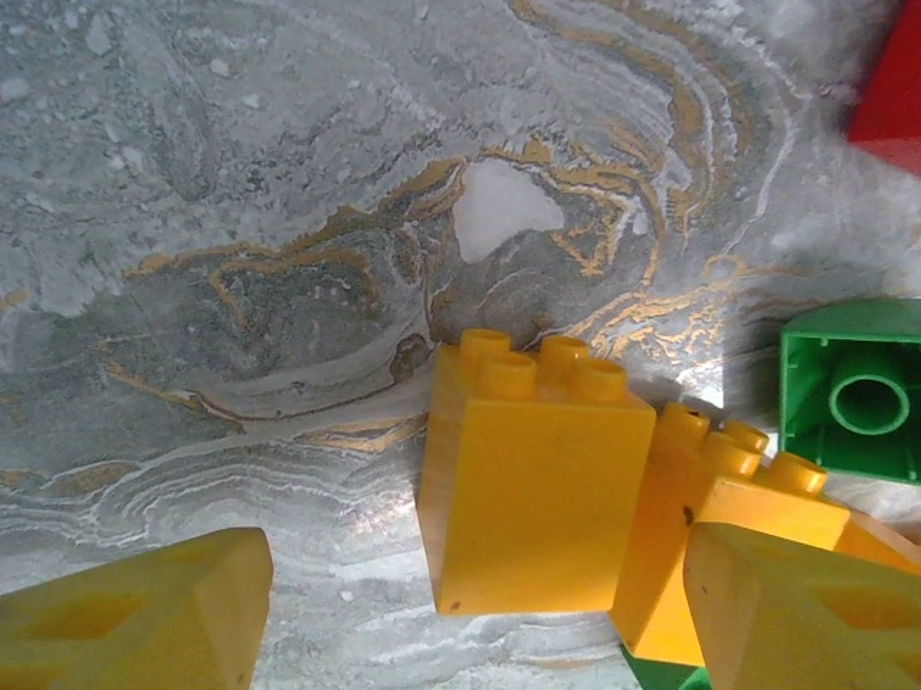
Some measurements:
Gripper should close in on the yellow-orange plastic brick seen at (538, 442). Down or up in the image?
up
Which horizontal direction does the smooth yellow-orange brick seen at (705, 477) take toward the yellow-orange plastic brick seen at (538, 442) in this image, right or left?
left
